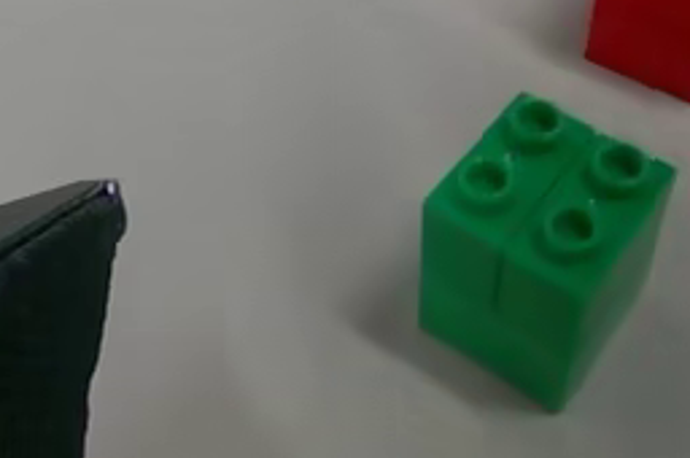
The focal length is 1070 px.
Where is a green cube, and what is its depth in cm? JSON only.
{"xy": [537, 230], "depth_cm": 16.6}
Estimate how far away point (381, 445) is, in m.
0.179
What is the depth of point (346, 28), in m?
0.249
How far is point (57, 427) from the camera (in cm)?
8.2
